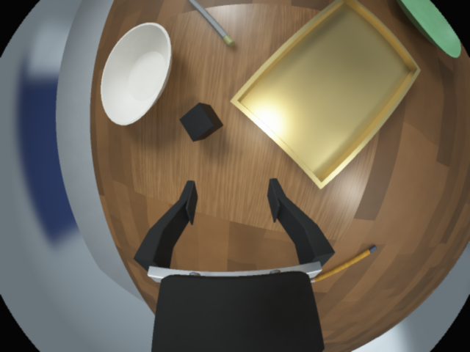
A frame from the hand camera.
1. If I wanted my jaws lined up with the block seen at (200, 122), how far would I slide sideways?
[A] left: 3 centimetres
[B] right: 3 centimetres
[A] left: 3 centimetres
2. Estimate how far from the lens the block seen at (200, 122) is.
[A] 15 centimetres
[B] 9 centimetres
[A] 15 centimetres
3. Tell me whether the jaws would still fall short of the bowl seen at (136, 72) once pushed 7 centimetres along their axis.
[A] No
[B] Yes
[B] Yes
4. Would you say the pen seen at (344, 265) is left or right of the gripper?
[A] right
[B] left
[A] right
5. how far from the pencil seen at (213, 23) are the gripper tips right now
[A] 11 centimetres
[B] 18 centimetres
[B] 18 centimetres
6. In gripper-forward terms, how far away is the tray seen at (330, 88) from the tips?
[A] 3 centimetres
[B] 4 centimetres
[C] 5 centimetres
[C] 5 centimetres
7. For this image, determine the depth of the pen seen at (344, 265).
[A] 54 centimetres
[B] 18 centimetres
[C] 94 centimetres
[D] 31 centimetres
[B] 18 centimetres
